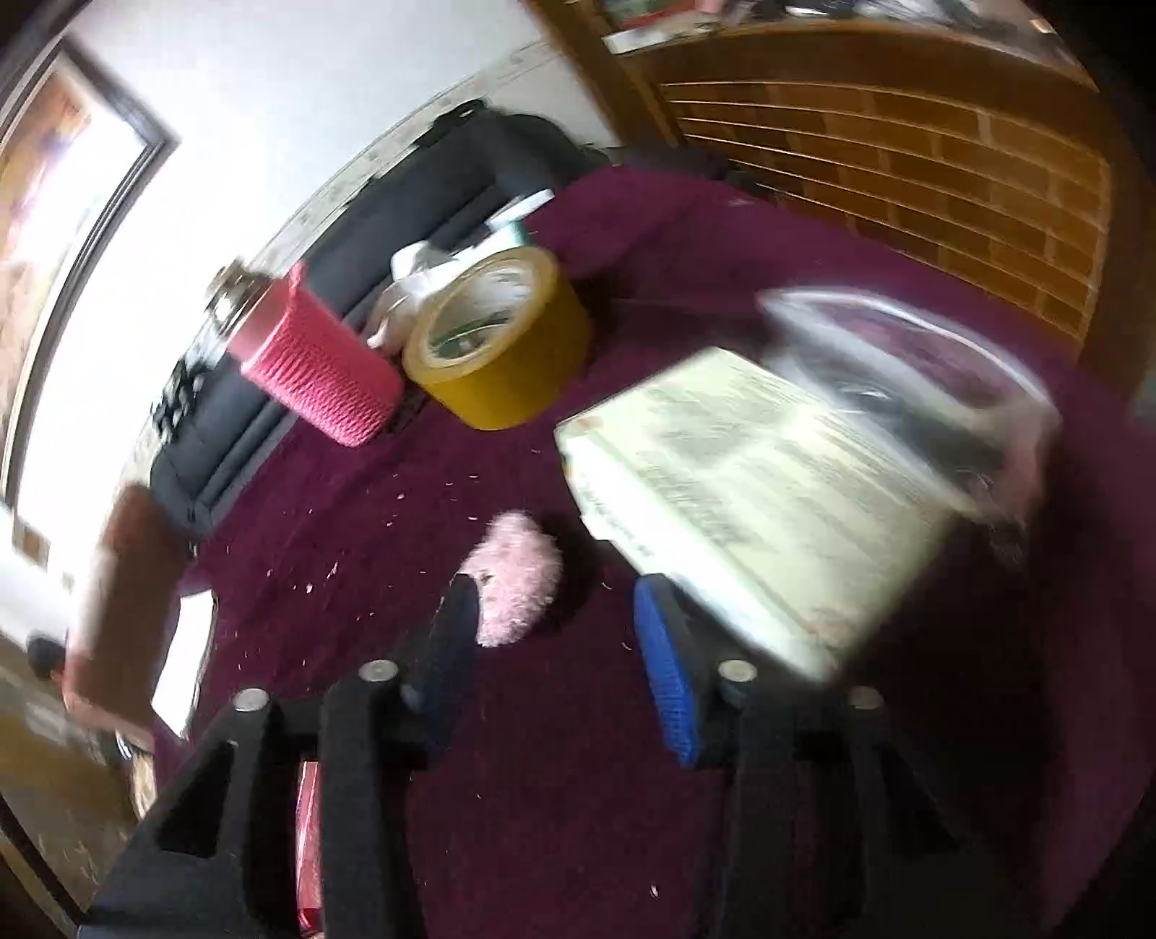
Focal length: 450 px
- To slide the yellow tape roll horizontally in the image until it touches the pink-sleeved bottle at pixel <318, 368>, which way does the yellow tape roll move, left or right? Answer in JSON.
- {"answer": "left"}
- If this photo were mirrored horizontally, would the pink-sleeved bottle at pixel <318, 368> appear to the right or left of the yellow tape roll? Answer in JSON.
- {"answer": "right"}
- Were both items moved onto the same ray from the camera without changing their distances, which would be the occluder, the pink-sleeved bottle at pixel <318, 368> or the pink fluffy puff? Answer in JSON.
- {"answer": "the pink fluffy puff"}
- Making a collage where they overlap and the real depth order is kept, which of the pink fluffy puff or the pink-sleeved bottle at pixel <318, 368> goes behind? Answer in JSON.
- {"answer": "the pink-sleeved bottle"}
